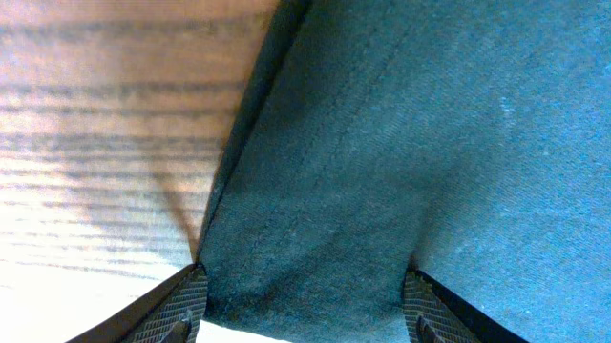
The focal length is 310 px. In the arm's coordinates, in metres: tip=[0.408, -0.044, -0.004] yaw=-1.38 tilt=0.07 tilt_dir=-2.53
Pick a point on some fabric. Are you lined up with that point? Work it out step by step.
Fabric: at (425, 156)
Spot straight below the gripper: (303, 281)
Offset right in the picture: about 0.030 m
Offset up in the picture: about 0.042 m
Picture right, in the arm's axes = (cos(yaw), sin(yaw)) = (cos(-1.38), sin(-1.38)) = (0.190, -0.982)
Picture up, in the arm's axes = (-sin(yaw), cos(yaw)) = (0.982, 0.190)
Move = offset right * picture right + offset up * picture up = 0.030 * (0.190, -0.982) + 0.042 * (0.982, 0.190) = (0.047, -0.021) m
Target = tip + move = (0.408, -0.044) + (0.047, -0.021) = (0.455, -0.065) m
Distance to move = sqrt(0.047^2 + (-0.021)^2) = 0.051 m
Lined up (within 0.02 m)? 0.051 >= 0.02, so no
